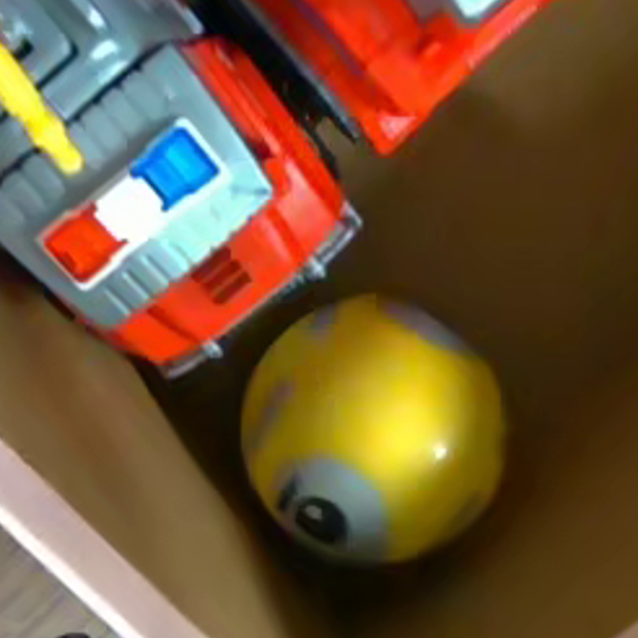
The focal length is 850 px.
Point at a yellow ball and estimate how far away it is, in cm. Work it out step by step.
Location: (374, 403)
Endpoints: (279, 340), (466, 527)
Size in pixels = sqrt((466 - 279)^2 + (527 - 340)^2) = 264 px
True size: about 5.6 cm
Distance from the camera = focal length * true size / size in pixels = 850 * 5.6 / 264 = 18.0 cm
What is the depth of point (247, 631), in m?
0.15
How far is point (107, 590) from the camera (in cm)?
12.3
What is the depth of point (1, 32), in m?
0.12
